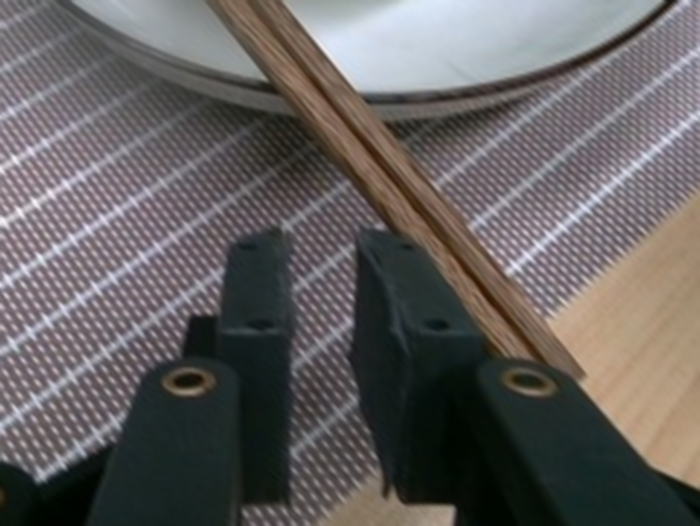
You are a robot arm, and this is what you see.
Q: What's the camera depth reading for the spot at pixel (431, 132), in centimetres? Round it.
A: approximately 20 cm
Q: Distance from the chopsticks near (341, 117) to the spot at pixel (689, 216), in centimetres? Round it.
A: approximately 11 cm
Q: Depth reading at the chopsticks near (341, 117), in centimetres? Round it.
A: approximately 15 cm
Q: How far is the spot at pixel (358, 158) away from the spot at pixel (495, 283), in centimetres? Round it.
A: approximately 4 cm
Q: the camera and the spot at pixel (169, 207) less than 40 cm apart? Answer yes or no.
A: yes
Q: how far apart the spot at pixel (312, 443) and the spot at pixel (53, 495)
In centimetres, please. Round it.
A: approximately 9 cm
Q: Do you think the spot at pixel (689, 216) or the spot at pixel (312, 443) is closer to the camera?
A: the spot at pixel (312, 443)
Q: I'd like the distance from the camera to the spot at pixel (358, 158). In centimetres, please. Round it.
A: approximately 15 cm
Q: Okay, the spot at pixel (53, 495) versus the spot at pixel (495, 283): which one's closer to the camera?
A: the spot at pixel (53, 495)
